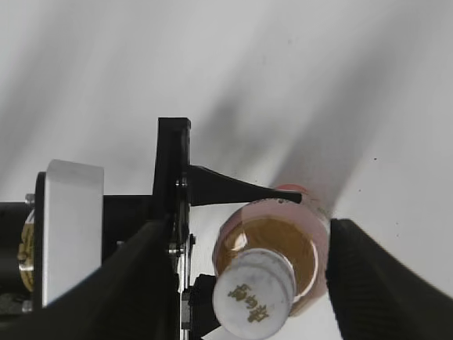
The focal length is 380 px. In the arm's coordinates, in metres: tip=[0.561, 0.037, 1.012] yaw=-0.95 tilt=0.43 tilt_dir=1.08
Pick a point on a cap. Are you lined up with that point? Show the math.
Cap: pixel (255, 301)
Where the gripper would land: (277, 209)
Gap right in the picture ≈ -0.003 m
Gap up in the picture ≈ -0.026 m
Picture right, in the arm's axes = (cos(yaw), sin(yaw)) = (cos(-0.95), sin(-0.95)) = (0.582, -0.813)
Picture up, in the arm's axes = (-sin(yaw), cos(yaw)) = (0.813, 0.582)
Move = gap right × picture right + gap up × picture up = -0.003 × (0.582, -0.813) + (-0.026) × (0.813, 0.582) = (-0.023, -0.013) m
Target = tip + move = (0.561, 0.037) + (-0.023, -0.013) = (0.538, 0.024) m
Length of the move = √((-0.023)² + (-0.013)²) = 0.026 m
Lined up (within 0.02 m)? 0.026 ≥ 0.02, so no
